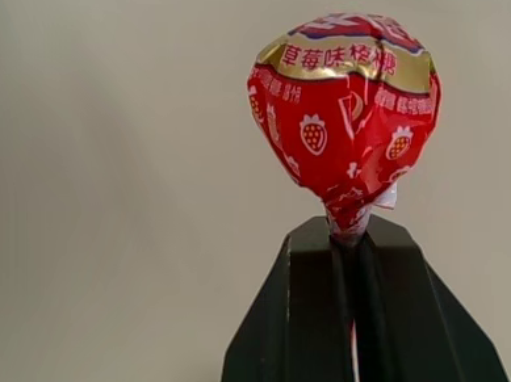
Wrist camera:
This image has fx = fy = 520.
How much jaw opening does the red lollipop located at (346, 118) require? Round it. Somewhere near 3 cm.
